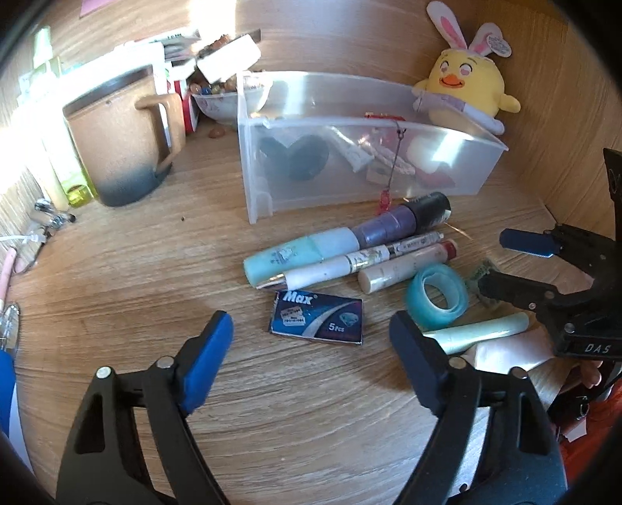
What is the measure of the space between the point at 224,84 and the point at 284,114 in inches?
3.40

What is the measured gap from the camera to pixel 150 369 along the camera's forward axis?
0.202 ft

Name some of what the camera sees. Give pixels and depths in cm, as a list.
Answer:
- brown mug [121,144]: 12.5 cm
- blue Max razor-blade box [317,323]: 12.0 cm
- teal tape roll [437,295]: 13.9 cm

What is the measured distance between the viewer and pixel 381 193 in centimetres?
18.8

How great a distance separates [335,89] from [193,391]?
304 millimetres

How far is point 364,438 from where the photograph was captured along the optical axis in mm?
89

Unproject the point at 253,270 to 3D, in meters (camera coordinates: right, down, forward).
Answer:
(-0.032, 0.011, 0.130)

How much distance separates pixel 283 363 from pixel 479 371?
0.09m

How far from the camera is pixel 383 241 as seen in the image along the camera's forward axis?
153mm

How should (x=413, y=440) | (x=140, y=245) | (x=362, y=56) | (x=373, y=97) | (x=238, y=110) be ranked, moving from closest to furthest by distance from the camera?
1. (x=413, y=440)
2. (x=238, y=110)
3. (x=140, y=245)
4. (x=373, y=97)
5. (x=362, y=56)

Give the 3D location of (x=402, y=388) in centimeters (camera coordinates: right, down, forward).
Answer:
(4.9, 7.4, 10.6)

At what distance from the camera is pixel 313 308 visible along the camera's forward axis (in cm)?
12.4

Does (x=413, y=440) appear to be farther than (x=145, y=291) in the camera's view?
No

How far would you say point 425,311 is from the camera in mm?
120

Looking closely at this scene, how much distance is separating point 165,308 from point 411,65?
0.52 metres

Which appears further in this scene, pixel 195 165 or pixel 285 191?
pixel 195 165

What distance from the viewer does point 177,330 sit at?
115mm

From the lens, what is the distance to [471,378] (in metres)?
0.06
